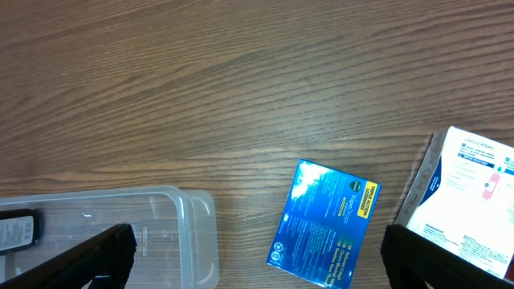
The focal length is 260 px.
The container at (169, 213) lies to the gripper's left.
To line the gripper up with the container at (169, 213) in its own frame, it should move 106 mm to the left and 139 mm down.
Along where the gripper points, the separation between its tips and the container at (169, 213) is 182 mm.
